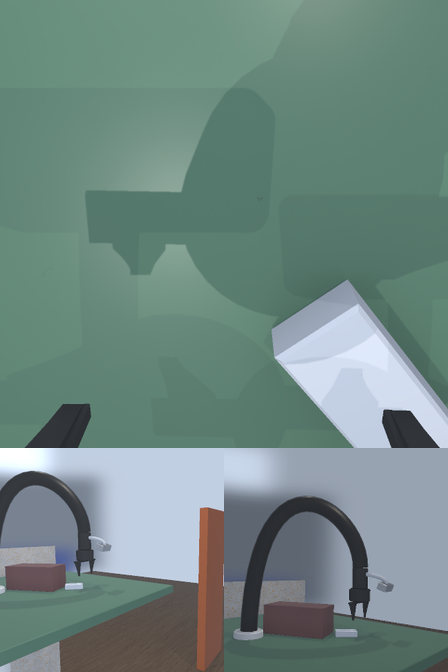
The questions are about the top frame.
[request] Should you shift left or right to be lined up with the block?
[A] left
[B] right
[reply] B
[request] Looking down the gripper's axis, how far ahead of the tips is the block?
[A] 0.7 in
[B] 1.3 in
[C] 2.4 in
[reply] B
